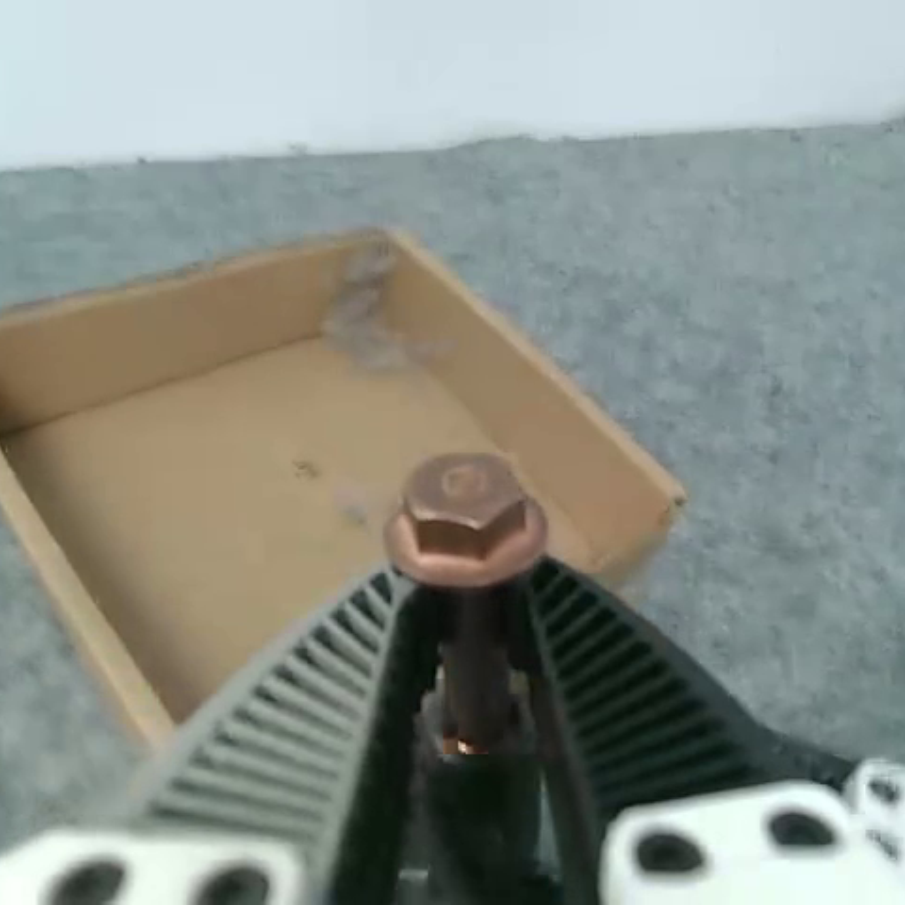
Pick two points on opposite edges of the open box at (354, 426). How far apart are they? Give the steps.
True span ≈ 16.0 cm
Edges: (24, 542), (547, 359)
Span in pixels = √((547 − 24)² + (542 − 359)²) = 554 px
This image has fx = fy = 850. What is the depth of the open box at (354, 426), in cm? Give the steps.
Distance = focal length × true span / span in pixels = 850 × 16.0 / 554 = 24.5 cm
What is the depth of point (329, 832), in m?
0.078
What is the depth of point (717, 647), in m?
0.257
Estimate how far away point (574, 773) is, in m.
0.084
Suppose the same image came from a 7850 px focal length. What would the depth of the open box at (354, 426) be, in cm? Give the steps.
Distance = focal length × true span / span in pixels = 7850 × 16.0 / 554 = 226.7 cm
